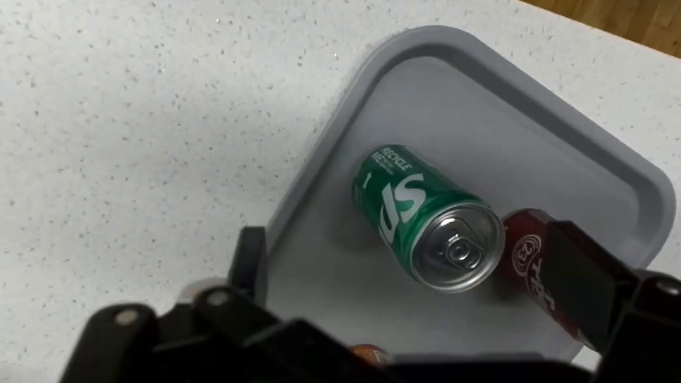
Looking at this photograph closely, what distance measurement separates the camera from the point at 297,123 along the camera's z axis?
1.113ft

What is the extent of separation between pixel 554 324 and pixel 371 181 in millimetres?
246

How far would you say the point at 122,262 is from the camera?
34.1 centimetres

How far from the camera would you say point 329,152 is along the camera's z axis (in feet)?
1.109

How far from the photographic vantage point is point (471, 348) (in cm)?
44.9

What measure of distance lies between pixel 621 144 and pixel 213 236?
0.992 ft

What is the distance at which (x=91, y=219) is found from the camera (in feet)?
1.068

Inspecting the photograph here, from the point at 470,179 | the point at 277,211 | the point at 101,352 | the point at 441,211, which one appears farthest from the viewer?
the point at 470,179

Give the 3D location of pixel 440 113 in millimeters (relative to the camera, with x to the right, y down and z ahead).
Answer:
(69, -54, 361)

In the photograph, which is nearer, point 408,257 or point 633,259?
point 408,257

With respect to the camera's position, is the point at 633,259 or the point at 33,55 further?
the point at 633,259

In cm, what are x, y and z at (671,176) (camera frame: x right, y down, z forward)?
(26.9, -1.2, 43.8)

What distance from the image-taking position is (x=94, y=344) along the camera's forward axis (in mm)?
94

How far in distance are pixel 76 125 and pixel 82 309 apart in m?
0.131

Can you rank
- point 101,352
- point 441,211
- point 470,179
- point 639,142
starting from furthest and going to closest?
point 639,142 → point 470,179 → point 441,211 → point 101,352

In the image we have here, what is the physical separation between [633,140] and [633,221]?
0.232 feet

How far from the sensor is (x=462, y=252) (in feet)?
0.915

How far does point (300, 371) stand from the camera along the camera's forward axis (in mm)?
83

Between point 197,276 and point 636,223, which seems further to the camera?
point 636,223

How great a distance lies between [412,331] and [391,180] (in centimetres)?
17.1

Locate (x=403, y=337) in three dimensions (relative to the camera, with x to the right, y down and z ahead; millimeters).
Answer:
(51, 119, 425)

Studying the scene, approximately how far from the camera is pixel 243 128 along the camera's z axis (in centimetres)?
33.1

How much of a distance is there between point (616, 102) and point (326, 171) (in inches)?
8.90
